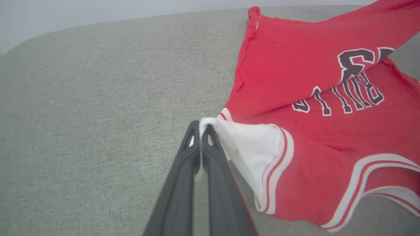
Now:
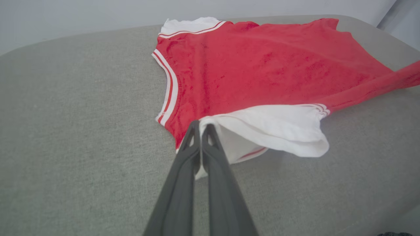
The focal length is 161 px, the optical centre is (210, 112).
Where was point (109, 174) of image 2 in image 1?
[128, 177]
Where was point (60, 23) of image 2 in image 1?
[74, 11]
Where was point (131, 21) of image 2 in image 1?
[145, 9]
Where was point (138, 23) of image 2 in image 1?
[152, 12]
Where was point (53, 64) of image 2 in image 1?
[69, 56]
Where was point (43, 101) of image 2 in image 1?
[59, 96]
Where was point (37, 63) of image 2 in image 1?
[52, 55]
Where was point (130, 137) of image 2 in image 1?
[147, 139]
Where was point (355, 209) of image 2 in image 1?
[378, 227]
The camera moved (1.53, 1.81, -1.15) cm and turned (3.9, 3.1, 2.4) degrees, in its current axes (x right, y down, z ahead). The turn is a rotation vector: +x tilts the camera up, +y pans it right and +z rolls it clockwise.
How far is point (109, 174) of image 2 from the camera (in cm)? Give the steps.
Match in image 1: (128, 177)
Lens distortion: small
With the camera's turn undone = (128, 177) rotated by (-3.9, -3.1, -2.4) degrees = (117, 196)
Disparity in y = 196 − 174 = 22 px
Pixels from centre = 196 − 112 = 84 px
Depth = (focal length × move down − pixels from centre × move ahead) ÷ disparity = (161 × 1.81 − 84 × (-1.15)) ÷ 22 = (291.41 − (-96.6)) ÷ 22 = 388.01 ÷ 22 = 17.6 cm
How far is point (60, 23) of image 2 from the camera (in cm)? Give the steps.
Match in image 1: (74, 11)
Lens distortion: too large to triangulate
Depth ≈ 48.1 cm
